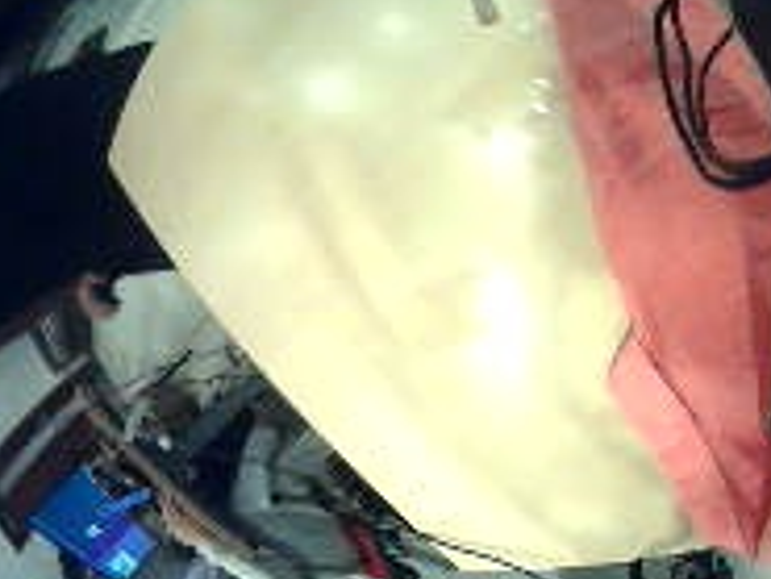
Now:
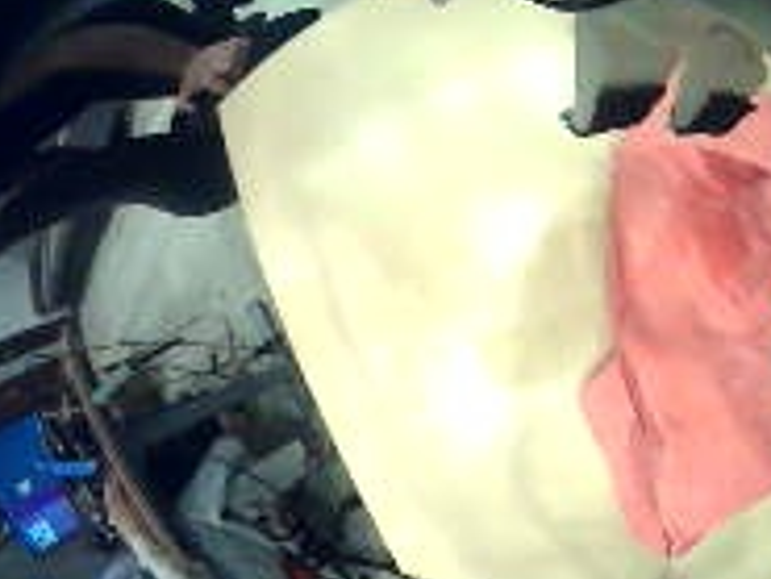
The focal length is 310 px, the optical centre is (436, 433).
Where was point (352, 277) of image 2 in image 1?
[266, 278]
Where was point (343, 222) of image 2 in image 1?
[239, 229]
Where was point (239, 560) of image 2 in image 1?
[300, 535]
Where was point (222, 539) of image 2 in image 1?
[279, 520]
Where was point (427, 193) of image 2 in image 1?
[294, 171]
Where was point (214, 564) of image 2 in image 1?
[277, 545]
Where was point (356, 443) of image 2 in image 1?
[333, 428]
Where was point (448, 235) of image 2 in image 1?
[328, 206]
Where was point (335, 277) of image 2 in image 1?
[253, 282]
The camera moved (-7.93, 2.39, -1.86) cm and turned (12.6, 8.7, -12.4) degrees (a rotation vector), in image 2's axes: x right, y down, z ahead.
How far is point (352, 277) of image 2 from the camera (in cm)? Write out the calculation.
Same point in image 1: (266, 278)
Lens distortion: too large to triangulate
Depth by eye ~ 25.2 cm
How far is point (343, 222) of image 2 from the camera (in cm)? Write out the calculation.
Same point in image 1: (239, 229)
Lens distortion: too large to triangulate
Depth by eye ~ 23.3 cm
